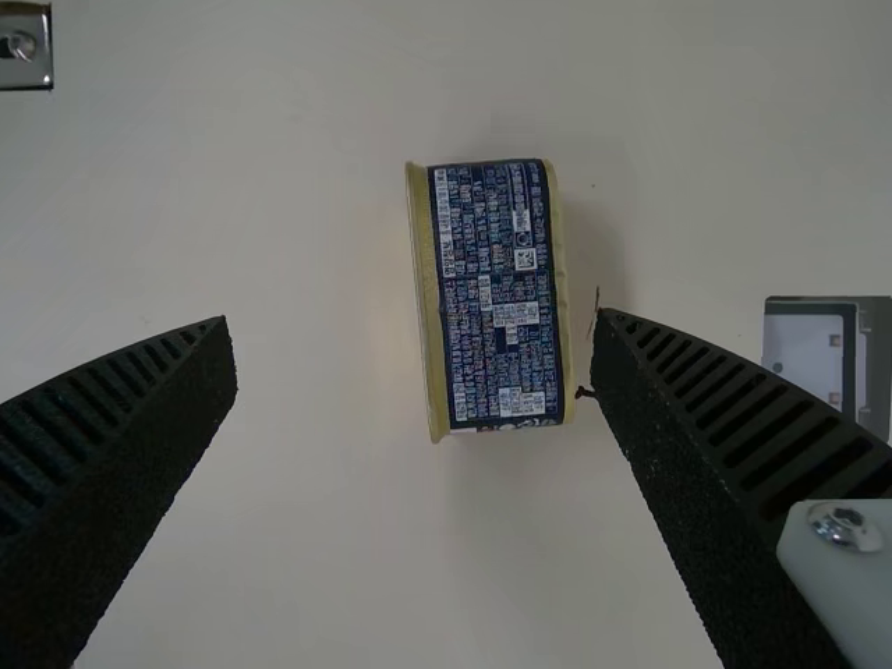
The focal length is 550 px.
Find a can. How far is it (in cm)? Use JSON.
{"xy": [496, 293], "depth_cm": 18.6}
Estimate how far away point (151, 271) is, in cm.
25.3
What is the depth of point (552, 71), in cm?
23.4
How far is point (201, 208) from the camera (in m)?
0.250
